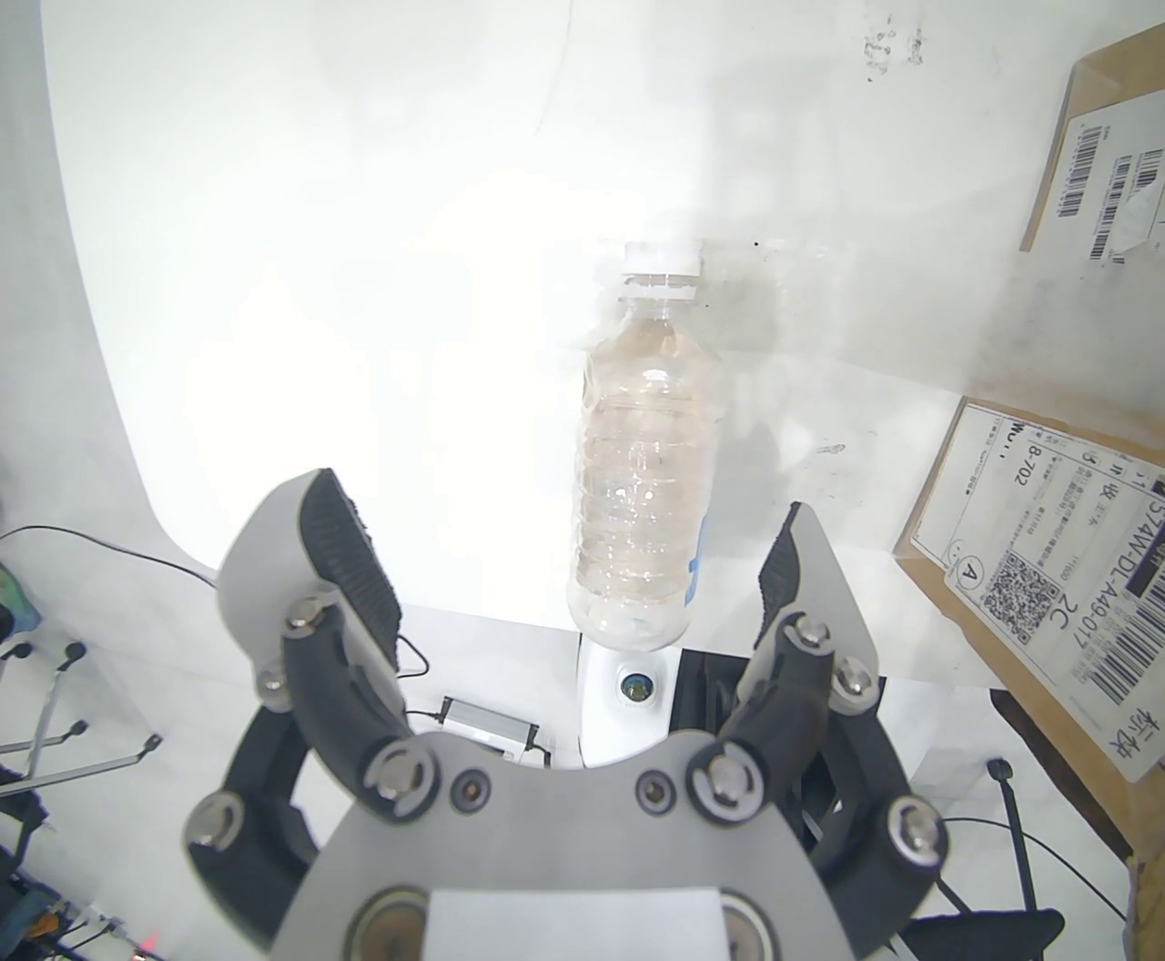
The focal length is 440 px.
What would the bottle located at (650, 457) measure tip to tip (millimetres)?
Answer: roughly 172 mm
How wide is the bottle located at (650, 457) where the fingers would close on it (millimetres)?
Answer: roughly 61 mm
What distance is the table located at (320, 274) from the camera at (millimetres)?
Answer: roughly 216 mm
